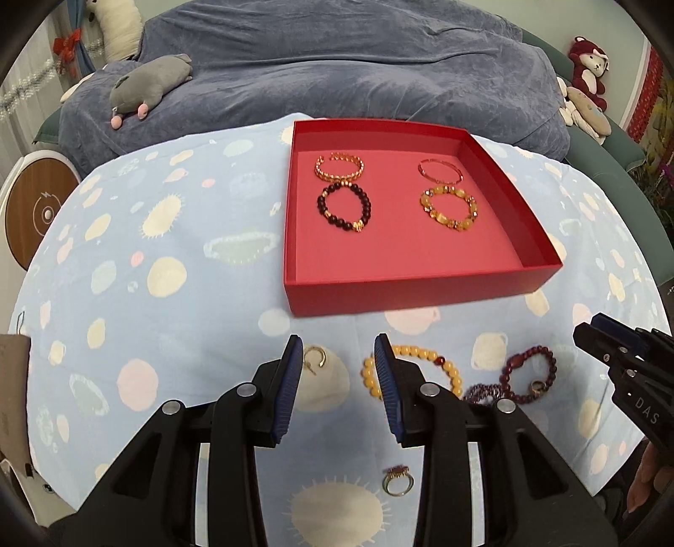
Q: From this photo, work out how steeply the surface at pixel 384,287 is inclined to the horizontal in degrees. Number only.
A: 90
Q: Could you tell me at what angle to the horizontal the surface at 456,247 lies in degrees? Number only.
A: 0
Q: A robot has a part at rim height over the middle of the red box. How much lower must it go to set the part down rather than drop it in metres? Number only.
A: 0.049
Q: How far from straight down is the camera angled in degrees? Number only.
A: 33
